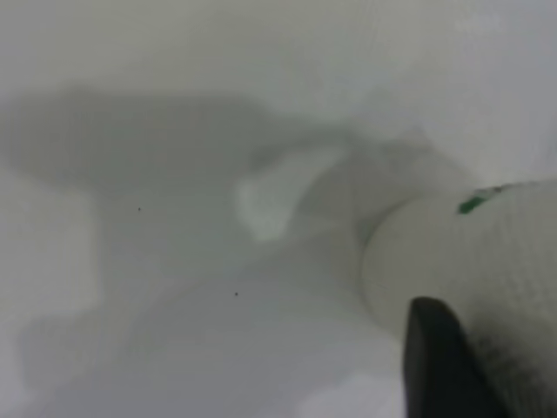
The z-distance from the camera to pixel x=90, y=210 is 0.196m.
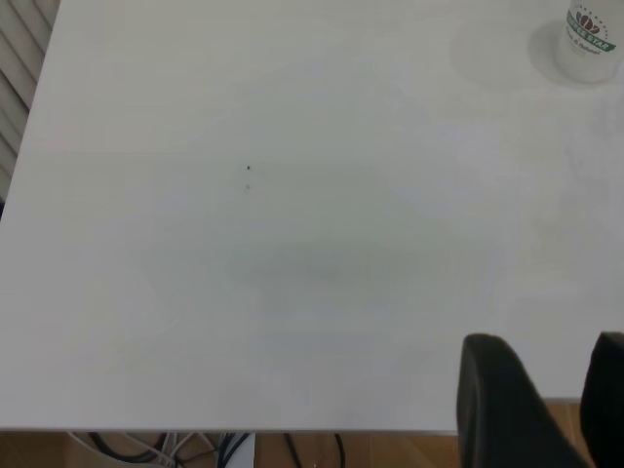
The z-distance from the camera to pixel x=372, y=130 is 0.576m.
